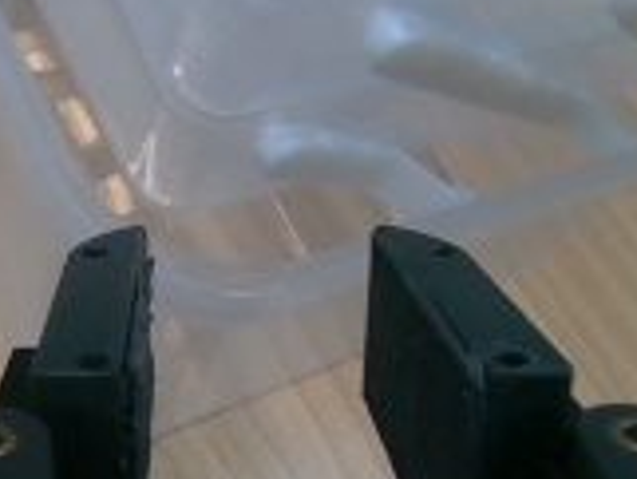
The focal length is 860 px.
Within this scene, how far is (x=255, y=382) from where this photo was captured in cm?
24.3

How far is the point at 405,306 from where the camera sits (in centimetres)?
9.2

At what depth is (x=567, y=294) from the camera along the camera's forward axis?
321mm

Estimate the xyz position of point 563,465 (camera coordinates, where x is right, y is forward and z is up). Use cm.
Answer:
(2.0, 7.6, -1.9)

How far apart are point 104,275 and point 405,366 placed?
0.03 m

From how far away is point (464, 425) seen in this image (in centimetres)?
7.9

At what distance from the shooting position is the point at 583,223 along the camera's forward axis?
0.34 m

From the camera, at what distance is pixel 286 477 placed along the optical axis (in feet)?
0.79

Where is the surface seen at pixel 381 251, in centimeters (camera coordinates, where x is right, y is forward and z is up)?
(0.7, 9.9, -0.1)

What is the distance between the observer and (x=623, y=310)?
0.33 meters

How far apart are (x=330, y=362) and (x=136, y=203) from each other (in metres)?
0.08

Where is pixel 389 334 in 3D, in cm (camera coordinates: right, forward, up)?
(0.7, 9.7, -1.0)

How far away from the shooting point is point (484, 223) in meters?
0.20

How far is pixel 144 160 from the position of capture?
270 millimetres
